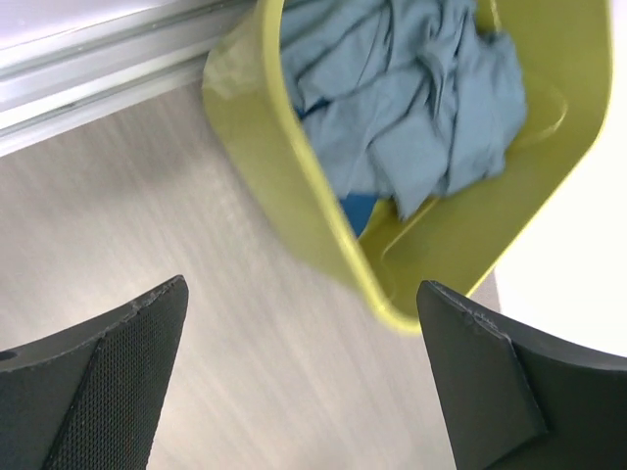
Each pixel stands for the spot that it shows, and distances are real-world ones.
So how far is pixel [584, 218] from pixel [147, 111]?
540 mm

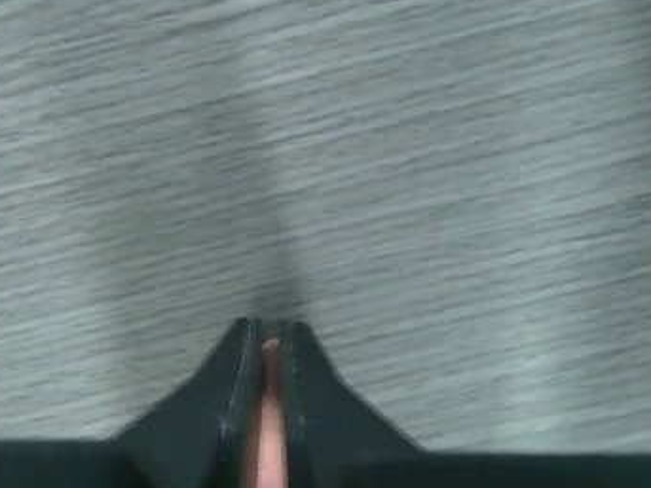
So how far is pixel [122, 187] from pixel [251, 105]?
31 mm

